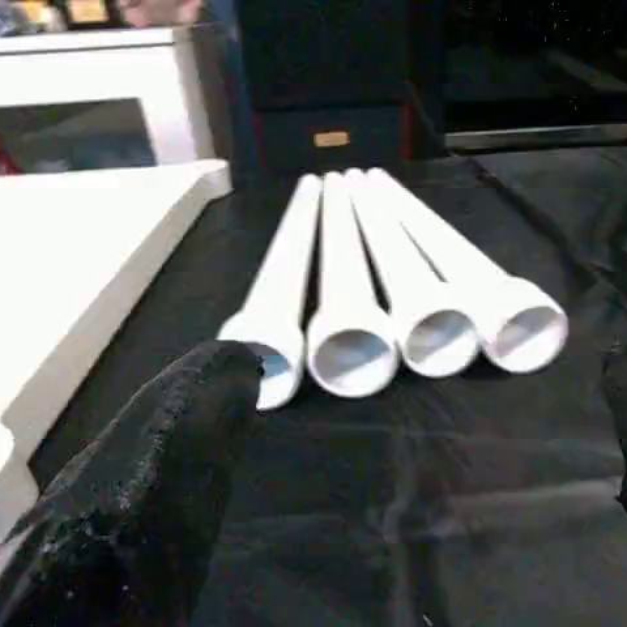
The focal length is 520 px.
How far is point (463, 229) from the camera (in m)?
0.554
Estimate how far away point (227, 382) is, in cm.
8.7
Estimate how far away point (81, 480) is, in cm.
6.1
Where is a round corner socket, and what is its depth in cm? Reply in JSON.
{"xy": [353, 349], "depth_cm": 33.6}
